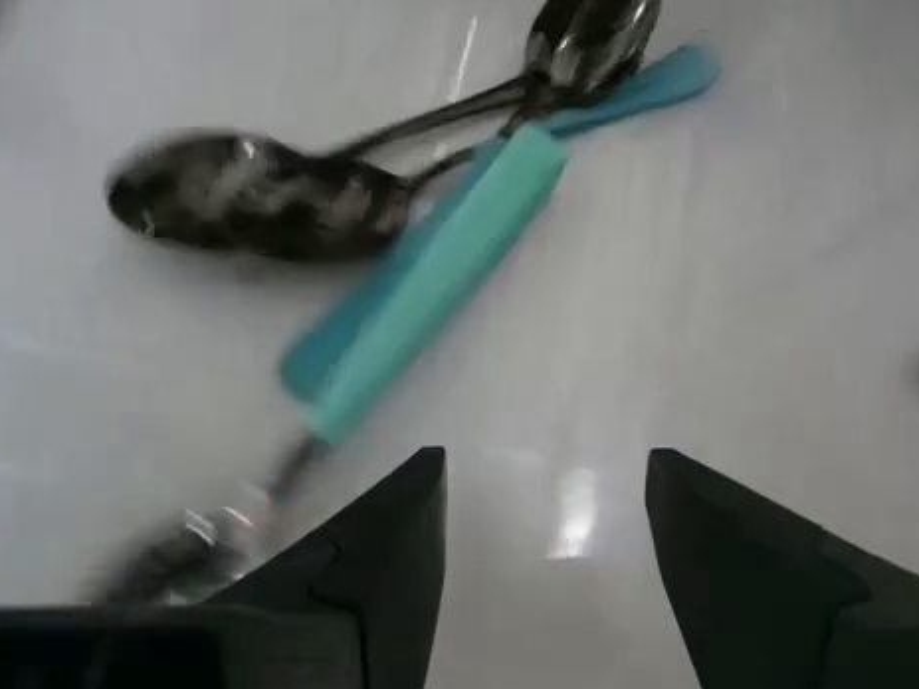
* **forward end effector travel left to the dark spoon near (260,198):** 75mm
* **finger alignment to the dark spoon near (260,198):** Left by 71mm, up by 38mm
